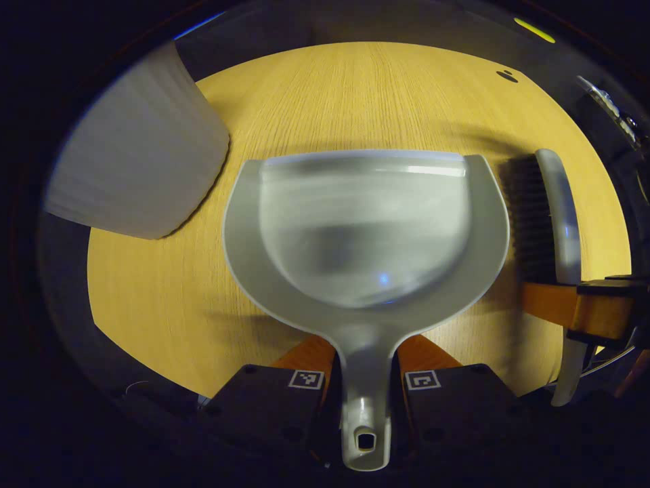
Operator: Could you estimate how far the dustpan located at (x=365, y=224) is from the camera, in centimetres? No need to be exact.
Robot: 14 centimetres
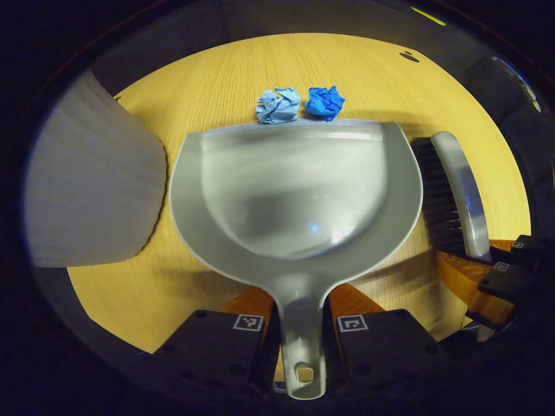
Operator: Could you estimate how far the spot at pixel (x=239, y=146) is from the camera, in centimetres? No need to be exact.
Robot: 15 centimetres
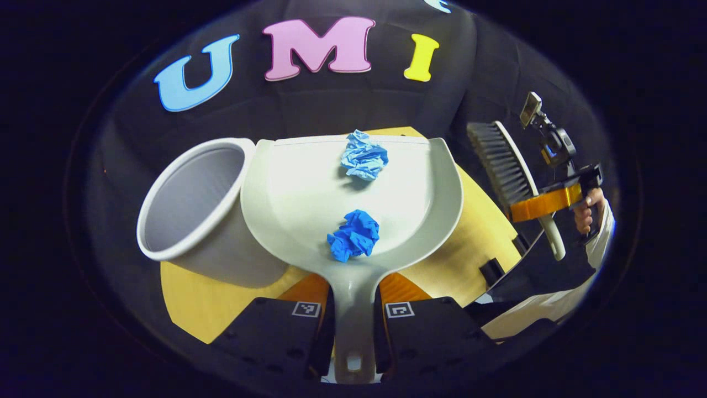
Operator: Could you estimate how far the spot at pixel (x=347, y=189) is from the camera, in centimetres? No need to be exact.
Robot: 15 centimetres
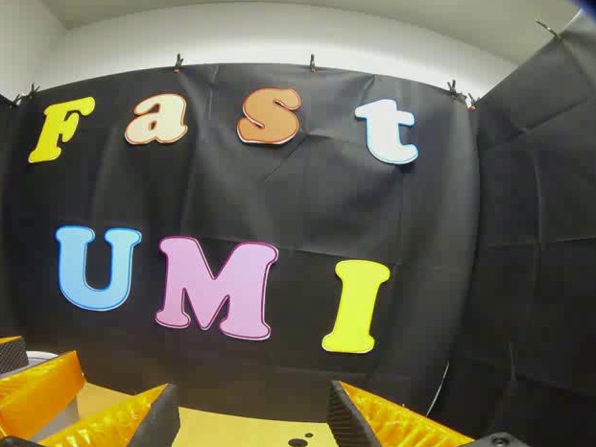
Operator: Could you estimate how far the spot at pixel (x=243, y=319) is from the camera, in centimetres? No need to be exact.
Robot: 89 centimetres
